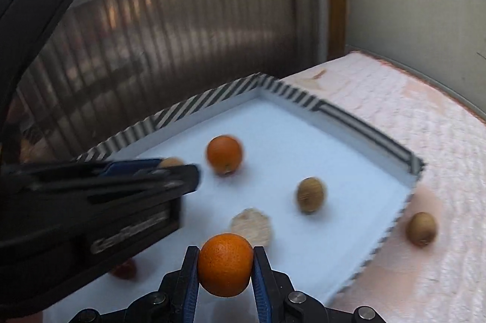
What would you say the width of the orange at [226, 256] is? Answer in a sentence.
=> The orange at [226, 256] has a width of 2.6 centimetres.
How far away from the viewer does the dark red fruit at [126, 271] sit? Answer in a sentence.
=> The dark red fruit at [126, 271] has a depth from the camera of 14.2 centimetres.
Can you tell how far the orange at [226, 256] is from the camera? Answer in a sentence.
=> In this image, the depth of the orange at [226, 256] is roughly 10.3 centimetres.
